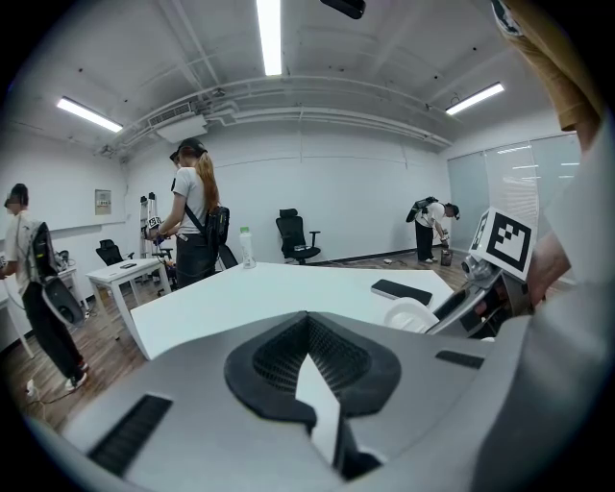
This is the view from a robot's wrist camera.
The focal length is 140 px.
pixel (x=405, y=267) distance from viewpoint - 2.41 metres
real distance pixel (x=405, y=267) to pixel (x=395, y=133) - 3.09 metres
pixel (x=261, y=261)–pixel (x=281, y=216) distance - 0.97 metres
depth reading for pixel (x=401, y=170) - 2.78 metres
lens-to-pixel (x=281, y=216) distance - 2.49 metres
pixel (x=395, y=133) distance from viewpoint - 2.62 metres
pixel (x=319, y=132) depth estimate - 2.45 metres
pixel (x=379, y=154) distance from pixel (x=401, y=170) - 0.67 metres
